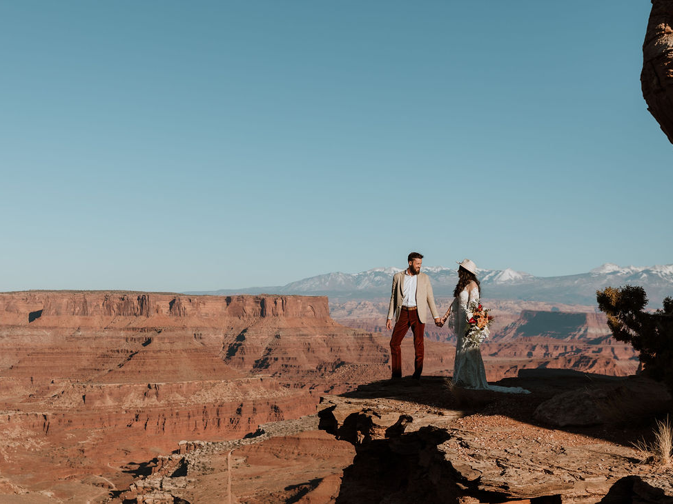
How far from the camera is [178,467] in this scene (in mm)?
51370

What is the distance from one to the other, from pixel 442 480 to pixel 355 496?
4593mm

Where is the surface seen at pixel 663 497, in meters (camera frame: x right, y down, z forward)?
(3.64, 2.73, 6.63)

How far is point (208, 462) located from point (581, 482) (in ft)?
159

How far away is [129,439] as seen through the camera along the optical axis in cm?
7037

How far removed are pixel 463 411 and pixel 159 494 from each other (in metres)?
36.4

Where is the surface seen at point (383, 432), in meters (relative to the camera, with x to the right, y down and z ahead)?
(0.90, 3.48, 11.47)

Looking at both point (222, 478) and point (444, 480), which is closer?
point (444, 480)

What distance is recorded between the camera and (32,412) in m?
71.8

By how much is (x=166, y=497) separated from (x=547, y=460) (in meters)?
38.0

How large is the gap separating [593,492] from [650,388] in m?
3.84

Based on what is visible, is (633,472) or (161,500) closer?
(633,472)

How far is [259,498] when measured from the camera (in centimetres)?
3849

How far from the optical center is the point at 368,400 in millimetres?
12948

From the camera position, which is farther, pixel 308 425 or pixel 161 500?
pixel 308 425

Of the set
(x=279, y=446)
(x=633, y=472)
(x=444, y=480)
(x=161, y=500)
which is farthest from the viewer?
(x=279, y=446)

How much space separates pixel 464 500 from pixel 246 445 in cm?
5272

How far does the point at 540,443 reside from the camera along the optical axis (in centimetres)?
874

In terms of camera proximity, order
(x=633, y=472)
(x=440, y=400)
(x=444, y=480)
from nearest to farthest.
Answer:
1. (x=633, y=472)
2. (x=444, y=480)
3. (x=440, y=400)

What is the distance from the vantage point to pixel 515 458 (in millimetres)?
8218

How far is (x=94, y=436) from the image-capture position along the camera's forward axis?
69798mm

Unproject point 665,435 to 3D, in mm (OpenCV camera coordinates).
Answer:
(4258, 2378, 7735)

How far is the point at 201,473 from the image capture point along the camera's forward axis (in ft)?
156
